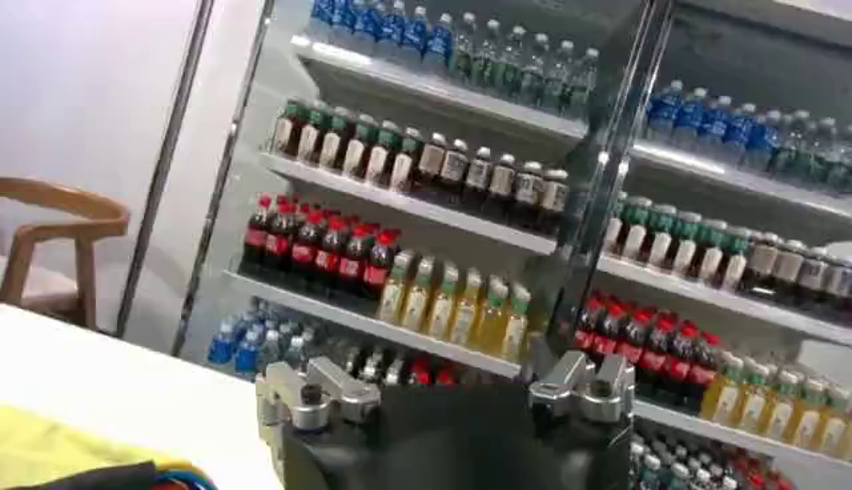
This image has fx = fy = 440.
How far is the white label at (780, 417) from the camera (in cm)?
124.1
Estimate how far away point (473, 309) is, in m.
1.25
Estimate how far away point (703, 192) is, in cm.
137.0
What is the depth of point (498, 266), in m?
1.60
